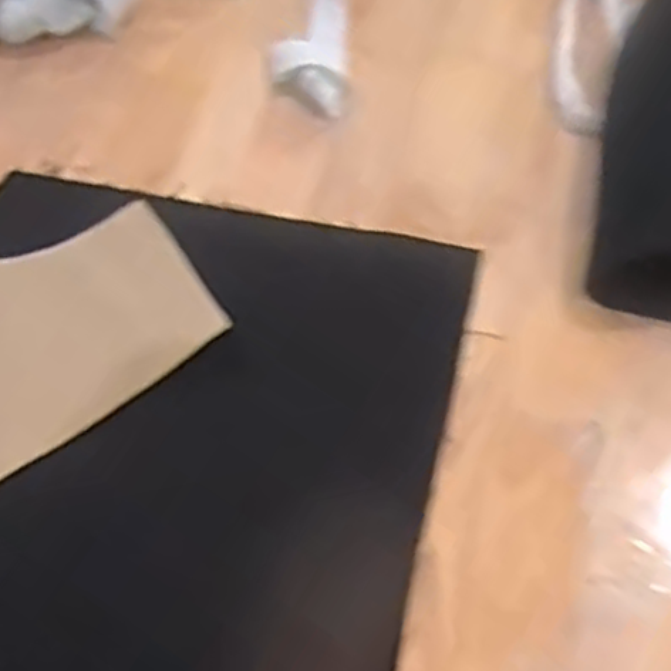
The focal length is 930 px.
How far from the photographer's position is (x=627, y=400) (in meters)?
0.545

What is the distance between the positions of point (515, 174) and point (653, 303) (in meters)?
0.125

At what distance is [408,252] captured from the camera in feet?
1.963

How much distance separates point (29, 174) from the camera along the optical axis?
0.615m

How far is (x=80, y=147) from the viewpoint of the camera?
628 millimetres

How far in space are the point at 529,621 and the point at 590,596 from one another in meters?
0.035

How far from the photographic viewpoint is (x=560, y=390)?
21.61 inches

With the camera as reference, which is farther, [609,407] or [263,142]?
[263,142]

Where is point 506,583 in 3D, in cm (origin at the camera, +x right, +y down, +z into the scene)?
(8.9, 13.0, 49.3)

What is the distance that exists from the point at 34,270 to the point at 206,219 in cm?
11.3

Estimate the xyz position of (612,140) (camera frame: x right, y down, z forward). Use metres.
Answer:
(0.177, -0.125, 0.612)

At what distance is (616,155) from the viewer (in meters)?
0.600

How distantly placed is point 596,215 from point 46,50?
399 mm

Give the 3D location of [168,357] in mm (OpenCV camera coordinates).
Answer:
(-97, 13, 538)

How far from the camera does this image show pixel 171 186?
612 millimetres

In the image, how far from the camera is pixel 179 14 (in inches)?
27.29

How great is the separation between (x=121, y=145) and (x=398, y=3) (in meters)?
0.233

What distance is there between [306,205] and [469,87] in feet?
0.483

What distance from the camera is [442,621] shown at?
479 millimetres
